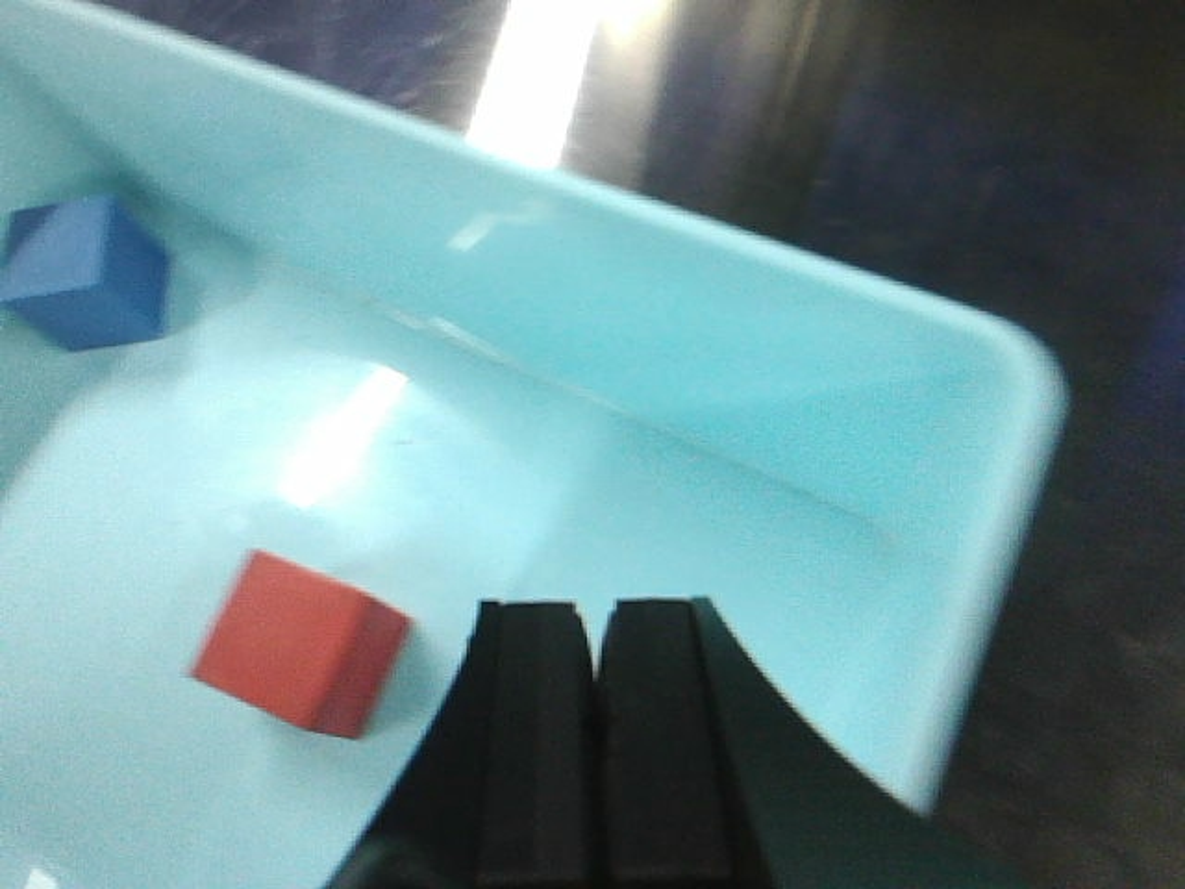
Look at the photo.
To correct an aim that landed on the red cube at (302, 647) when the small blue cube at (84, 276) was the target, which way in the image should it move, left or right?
left
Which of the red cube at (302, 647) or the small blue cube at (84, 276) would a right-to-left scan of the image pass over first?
the red cube
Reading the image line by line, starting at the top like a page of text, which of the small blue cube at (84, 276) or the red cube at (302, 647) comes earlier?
the small blue cube
